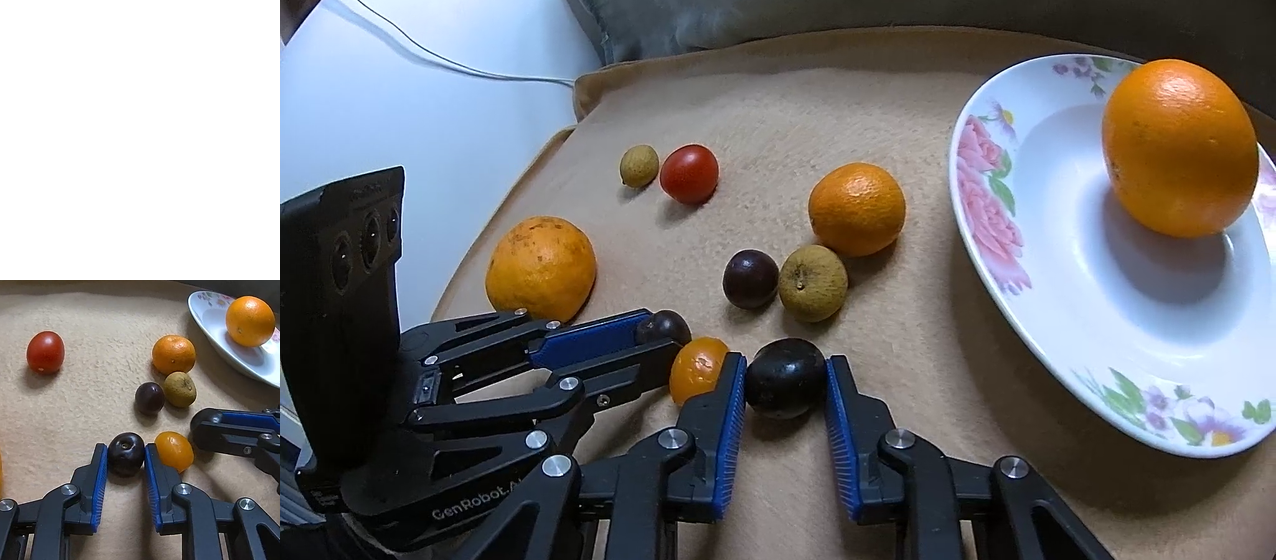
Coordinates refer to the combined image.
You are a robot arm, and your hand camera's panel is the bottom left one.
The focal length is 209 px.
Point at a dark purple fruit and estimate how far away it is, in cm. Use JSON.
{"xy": [125, 454], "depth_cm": 11.1}
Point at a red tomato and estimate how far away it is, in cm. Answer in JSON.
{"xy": [45, 352], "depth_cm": 13.8}
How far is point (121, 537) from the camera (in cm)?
9.7
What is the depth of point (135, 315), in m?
0.22
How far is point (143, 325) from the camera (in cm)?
21.1
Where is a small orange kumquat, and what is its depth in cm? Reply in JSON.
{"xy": [174, 450], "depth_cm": 11.8}
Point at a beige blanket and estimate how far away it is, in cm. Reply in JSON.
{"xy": [79, 306], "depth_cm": 21.0}
